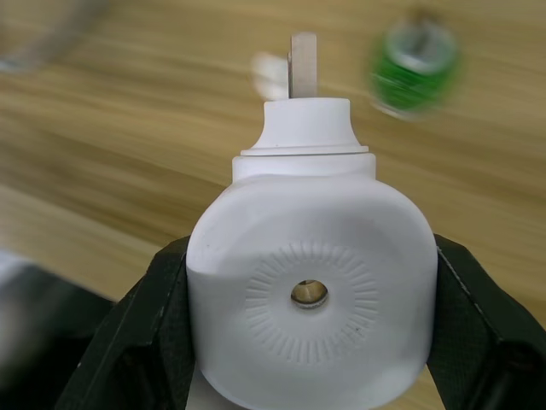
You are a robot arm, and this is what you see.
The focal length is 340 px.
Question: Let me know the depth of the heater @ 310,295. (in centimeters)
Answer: 8.0 cm

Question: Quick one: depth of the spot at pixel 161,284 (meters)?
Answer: 0.070 m

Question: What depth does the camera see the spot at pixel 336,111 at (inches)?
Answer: 3.1 in

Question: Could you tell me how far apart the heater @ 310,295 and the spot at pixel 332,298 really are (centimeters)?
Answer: 0.6 cm

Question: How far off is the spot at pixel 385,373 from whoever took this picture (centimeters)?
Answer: 7.9 cm

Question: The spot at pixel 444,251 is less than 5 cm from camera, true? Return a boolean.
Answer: false

